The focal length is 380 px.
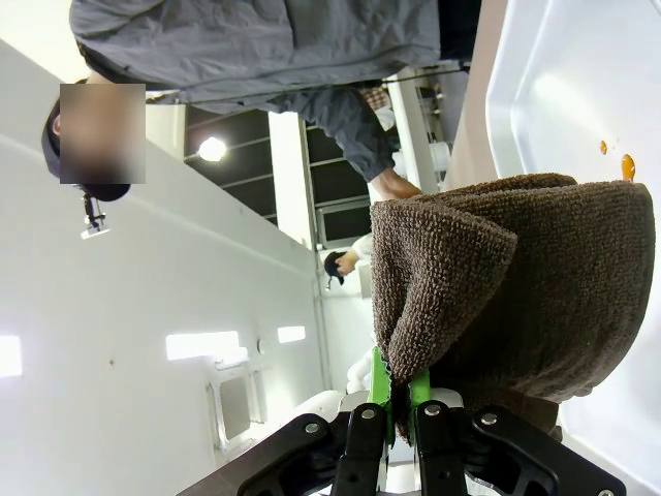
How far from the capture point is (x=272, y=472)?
80 mm

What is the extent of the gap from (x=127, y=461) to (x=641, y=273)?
2.278 meters

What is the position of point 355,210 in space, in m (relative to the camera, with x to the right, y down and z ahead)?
(0.503, -0.798, 6.100)

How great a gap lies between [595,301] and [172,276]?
272.0cm

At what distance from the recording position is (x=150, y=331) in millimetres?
2196

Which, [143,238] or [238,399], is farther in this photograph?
[238,399]

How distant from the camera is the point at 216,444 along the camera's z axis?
2553 millimetres

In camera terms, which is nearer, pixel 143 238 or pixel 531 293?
pixel 531 293

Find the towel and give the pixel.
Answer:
[496,280]

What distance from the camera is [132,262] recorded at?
84.94 inches

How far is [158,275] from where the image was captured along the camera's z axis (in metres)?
2.404

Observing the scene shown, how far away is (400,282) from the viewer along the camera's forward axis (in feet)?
0.352

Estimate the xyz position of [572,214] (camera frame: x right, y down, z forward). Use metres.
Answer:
(0.075, -0.014, 0.097)

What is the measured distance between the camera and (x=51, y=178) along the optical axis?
159.4 centimetres

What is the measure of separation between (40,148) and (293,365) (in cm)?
365.0

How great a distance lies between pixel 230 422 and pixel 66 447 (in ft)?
5.389

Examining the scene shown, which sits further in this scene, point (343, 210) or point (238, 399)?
point (343, 210)

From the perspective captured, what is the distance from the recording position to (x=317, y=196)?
617.9cm
